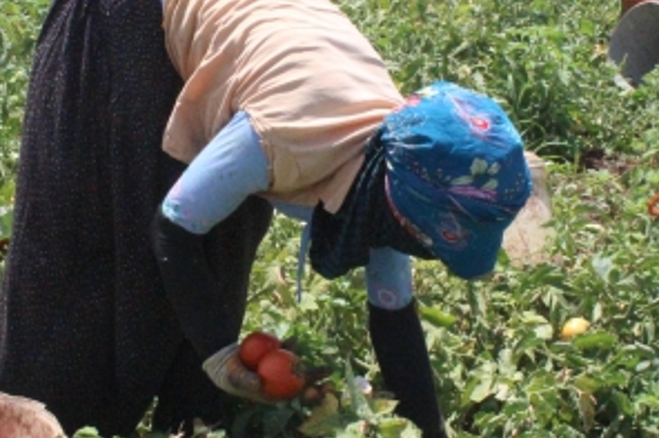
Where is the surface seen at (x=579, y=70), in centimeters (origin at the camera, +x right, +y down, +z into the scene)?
(85, -51, 537)

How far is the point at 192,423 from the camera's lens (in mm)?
3196

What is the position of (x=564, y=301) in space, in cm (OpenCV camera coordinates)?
(57, 20, 384)

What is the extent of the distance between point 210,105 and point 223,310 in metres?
0.36

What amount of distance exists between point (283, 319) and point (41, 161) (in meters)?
0.89

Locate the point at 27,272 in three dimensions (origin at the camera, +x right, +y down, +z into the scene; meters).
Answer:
(-0.57, 0.10, 2.95)

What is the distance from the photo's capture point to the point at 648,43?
18.9 ft

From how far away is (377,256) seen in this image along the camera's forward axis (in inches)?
109

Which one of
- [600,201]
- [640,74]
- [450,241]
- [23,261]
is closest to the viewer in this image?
[450,241]

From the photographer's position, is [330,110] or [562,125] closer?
[330,110]

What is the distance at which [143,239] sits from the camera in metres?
2.85

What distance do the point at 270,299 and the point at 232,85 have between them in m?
1.28

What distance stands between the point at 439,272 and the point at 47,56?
1.40 metres

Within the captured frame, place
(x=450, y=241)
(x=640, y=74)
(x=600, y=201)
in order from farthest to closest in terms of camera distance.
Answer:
(x=640, y=74), (x=600, y=201), (x=450, y=241)

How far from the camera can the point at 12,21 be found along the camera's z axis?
217 inches

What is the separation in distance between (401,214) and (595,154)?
2912mm

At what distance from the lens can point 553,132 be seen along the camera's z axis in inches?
205

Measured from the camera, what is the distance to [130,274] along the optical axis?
2883 mm

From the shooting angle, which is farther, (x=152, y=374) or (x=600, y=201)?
(x=600, y=201)

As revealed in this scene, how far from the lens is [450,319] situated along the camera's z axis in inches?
142

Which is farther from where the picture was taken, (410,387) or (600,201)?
(600,201)

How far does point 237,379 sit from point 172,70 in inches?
21.9

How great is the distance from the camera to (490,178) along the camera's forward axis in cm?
241
